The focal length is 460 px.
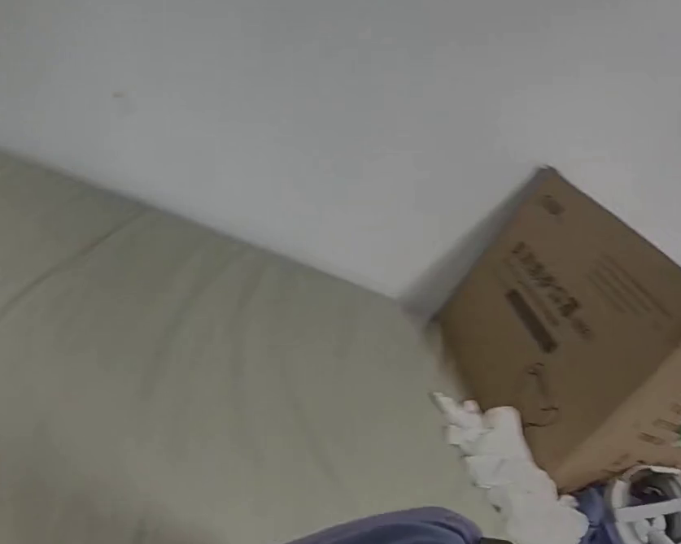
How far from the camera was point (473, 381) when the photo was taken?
39.50 inches

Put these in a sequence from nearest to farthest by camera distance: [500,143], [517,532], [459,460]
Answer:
[517,532] < [459,460] < [500,143]

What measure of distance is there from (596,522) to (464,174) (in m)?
0.815

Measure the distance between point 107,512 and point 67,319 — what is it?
0.291 meters

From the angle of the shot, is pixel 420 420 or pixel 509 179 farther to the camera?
pixel 509 179

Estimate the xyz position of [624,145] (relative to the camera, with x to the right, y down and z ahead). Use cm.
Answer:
(72.5, -37.0, 104.9)

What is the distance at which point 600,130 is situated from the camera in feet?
3.363

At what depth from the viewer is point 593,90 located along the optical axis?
96.9cm

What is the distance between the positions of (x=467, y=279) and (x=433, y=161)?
0.337 m

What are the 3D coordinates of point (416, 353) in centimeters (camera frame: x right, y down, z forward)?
(16.4, 17.8, 99.5)

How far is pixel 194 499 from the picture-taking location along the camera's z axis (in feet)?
1.507

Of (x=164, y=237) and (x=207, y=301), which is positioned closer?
(x=207, y=301)

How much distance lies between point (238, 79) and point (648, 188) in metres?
1.118

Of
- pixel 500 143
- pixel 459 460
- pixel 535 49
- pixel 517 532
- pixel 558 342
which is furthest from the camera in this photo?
pixel 500 143

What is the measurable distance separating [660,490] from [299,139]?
108.4cm

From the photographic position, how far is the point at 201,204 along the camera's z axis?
101.5cm

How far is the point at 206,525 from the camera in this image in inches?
17.21

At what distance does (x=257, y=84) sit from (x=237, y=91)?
0.042 metres

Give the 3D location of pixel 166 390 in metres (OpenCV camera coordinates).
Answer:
(-0.233, 0.143, 0.575)

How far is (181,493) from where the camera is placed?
17.96 inches

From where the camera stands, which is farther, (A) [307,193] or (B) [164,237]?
(A) [307,193]

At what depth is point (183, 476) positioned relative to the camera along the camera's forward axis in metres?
0.479

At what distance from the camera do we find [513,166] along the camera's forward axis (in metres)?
1.065
